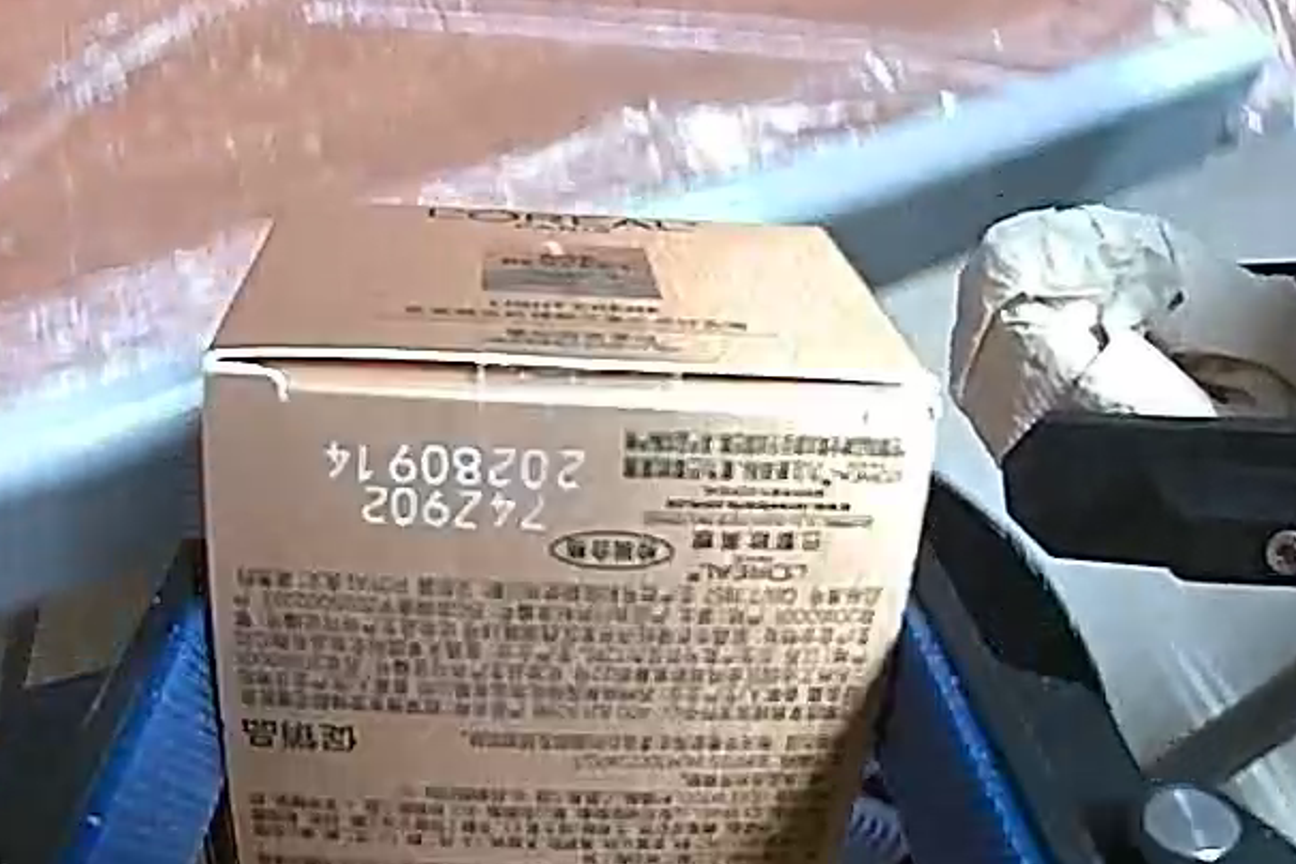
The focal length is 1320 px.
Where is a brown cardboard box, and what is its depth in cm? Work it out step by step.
Location: (563, 507)
Opposite edges: (210, 546), (909, 574)
Size in the image = √((909 - 210)² + (574 - 546)²) = 700 px
True size ≈ 5.5 cm
Depth = focal length × true size / size in the image = 1320 × 5.5 / 700 = 10.4 cm
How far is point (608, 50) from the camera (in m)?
0.247
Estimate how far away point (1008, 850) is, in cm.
7.6
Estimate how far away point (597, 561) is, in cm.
9.9
